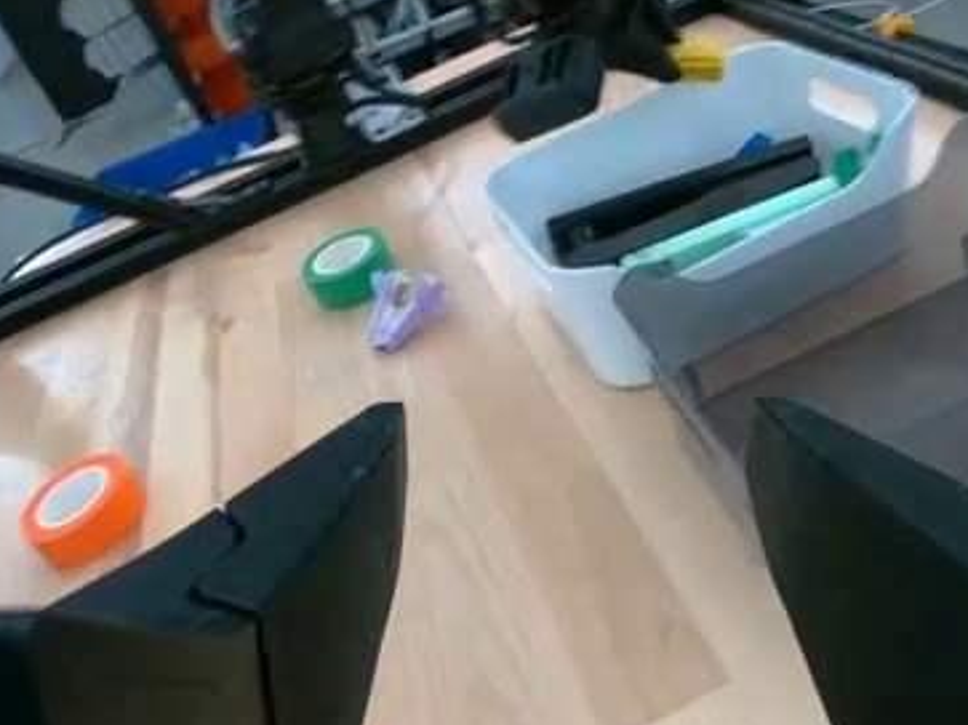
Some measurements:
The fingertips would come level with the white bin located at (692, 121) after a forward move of 42 centimetres.
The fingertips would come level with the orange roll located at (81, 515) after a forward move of 29 centimetres.
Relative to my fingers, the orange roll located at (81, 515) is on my left.
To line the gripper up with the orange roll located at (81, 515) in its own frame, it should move 23 centimetres left and 22 centimetres down.
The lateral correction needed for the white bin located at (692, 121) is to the right.
